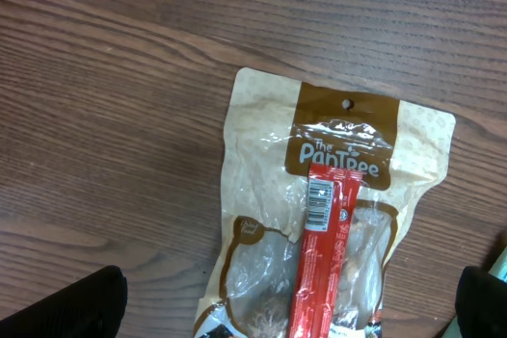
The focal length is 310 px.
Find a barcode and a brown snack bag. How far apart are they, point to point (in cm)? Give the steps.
Barcode: at (320, 187), depth ≈ 19.7 cm
Brown snack bag: at (299, 123), depth ≈ 20.2 cm
Gap across the image ≈ 4.3 cm
Depth gap = 20.2 - 19.7 = 0.5 cm
Distance = √(gap across the image² + depth gap²) = √(4.3² + 0.5²) = 4.3 cm
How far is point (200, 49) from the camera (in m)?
0.211
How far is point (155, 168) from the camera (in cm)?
22.8
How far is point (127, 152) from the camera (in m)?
0.226
